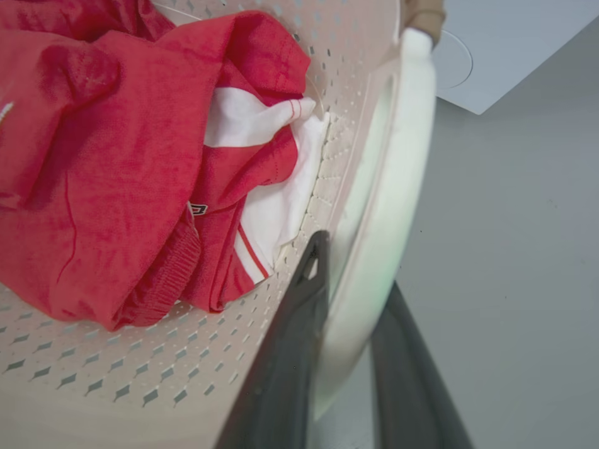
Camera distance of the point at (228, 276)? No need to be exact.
Roughly 8 inches from the viewpoint.

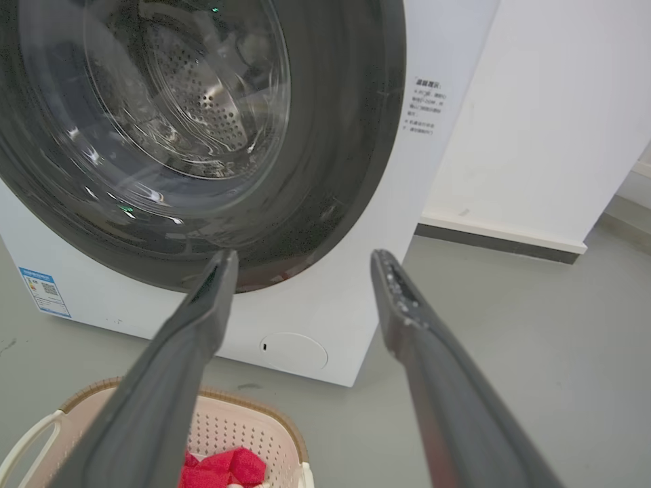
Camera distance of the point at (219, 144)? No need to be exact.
Roughly 17 inches from the viewpoint.

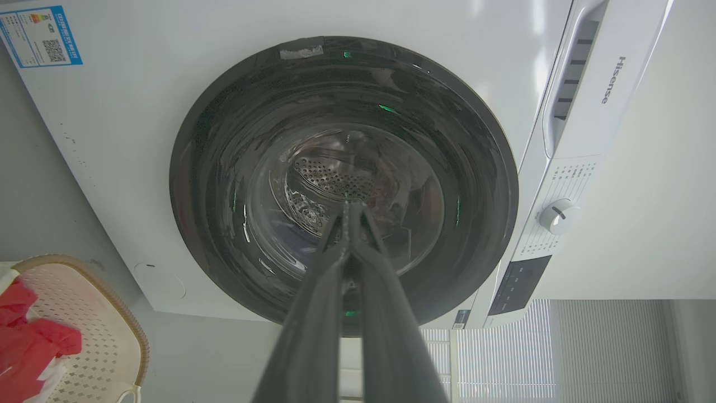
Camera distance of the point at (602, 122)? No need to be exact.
Roughly 14 inches from the viewpoint.

